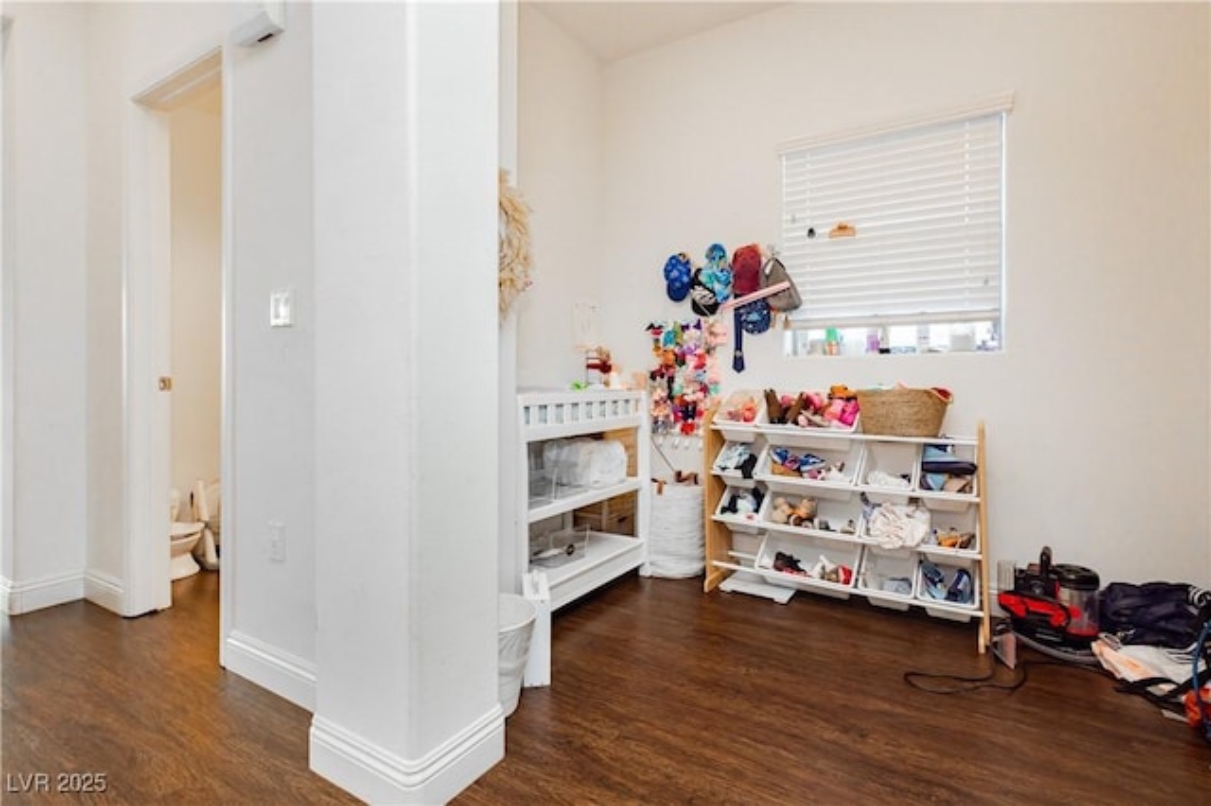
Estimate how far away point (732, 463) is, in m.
2.93
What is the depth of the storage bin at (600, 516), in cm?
311.3
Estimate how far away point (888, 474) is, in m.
2.73
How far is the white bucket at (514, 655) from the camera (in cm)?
176.0
